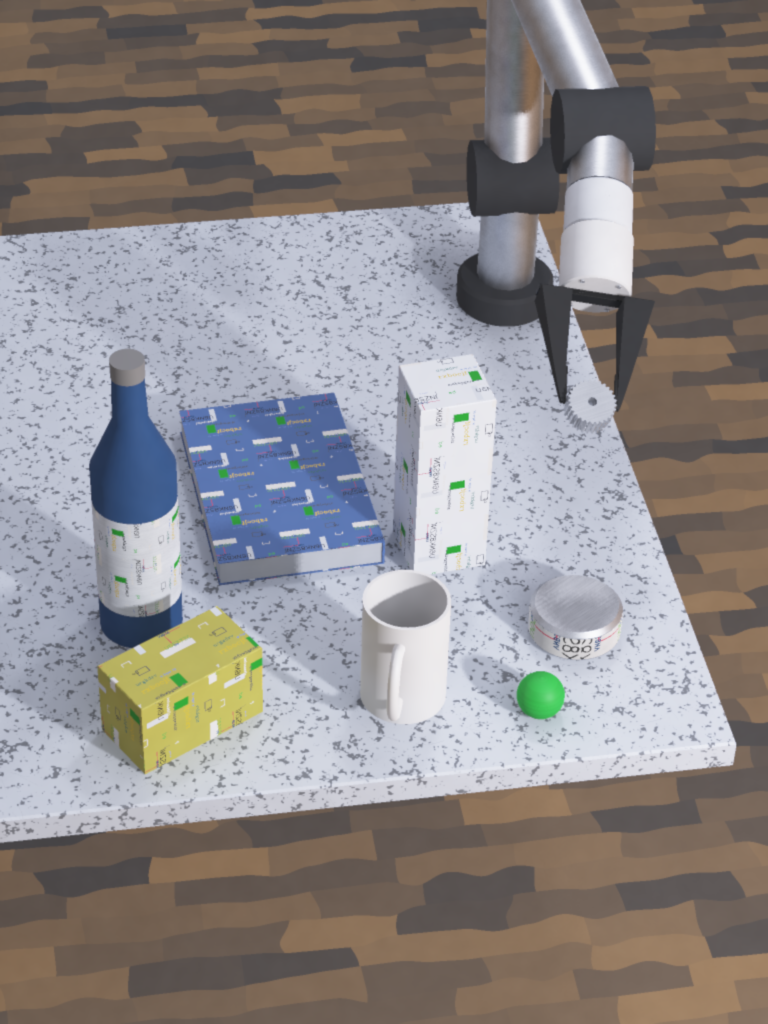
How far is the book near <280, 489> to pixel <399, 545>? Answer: About 0.13 m
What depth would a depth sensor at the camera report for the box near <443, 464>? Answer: About 2.20 m
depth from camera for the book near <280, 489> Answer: About 2.33 m
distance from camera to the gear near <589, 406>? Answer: About 2.14 m
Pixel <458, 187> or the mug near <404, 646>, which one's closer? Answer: The mug near <404, 646>
